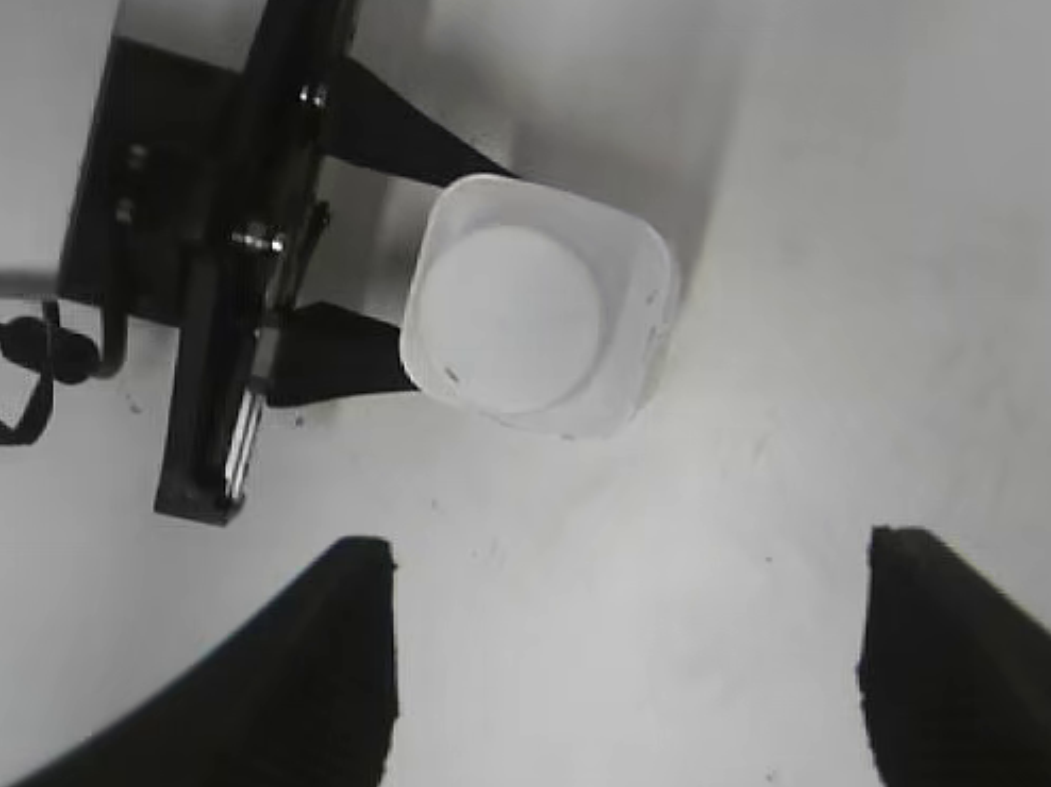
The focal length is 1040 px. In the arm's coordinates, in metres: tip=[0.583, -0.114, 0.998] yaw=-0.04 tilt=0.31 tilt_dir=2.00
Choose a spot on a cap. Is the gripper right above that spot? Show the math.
Cap: pixel (520, 326)
Where the gripper would land: (715, 369)
Gap right in the image ≈ -0.035 m
Gap up in the image ≈ 0.024 m
Image right, in the arm's axes = (cos(yaw), sin(yaw)) = (cos(-0.04), sin(-0.04)) = (0.999, -0.040)
Image up, in the arm's axes = (-sin(yaw), cos(yaw)) = (0.040, 0.999)
Move = gap right · image right + gap up · image up = -0.035 · (0.999, -0.040) + 0.024 · (0.040, 0.999) = (-0.034, 0.025) m
Target = tip + move = (0.583, -0.114) + (-0.034, 0.025) = (0.549, -0.089) m
Distance to move = √((-0.034)² + 0.025²) = 0.042 m
Lined up (within 0.02 m)? 0.042 ≥ 0.02, so no
